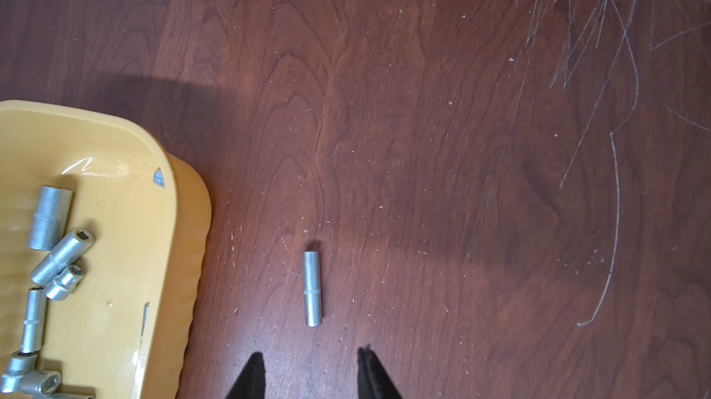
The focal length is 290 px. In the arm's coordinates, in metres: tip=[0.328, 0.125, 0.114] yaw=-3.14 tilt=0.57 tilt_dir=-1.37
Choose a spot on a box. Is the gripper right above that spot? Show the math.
Box: pixel (185, 243)
Spot straight below the gripper: (338, 302)
Gap right in the image ≈ -0.089 m
Gap up in the image ≈ 0.037 m
Image right, in the arm's axes = (cos(yaw), sin(yaw)) = (cos(-3.14), sin(-3.14)) = (-1.000, -0.002)
Image up, in the arm's axes = (-sin(yaw), cos(yaw)) = (0.002, -1.000)
Move = gap right × image right + gap up × image up = -0.089 × (-1.000, -0.002) + 0.037 × (0.002, -1.000) = (0.089, -0.037) m
Goal = tip + move = (0.328, 0.125) + (0.089, -0.037) = (0.417, 0.088) m
Distance to move = √(0.089² + (-0.037)²) = 0.096 m
Lined up (within 0.02 m)? 0.096 ≥ 0.02, so no
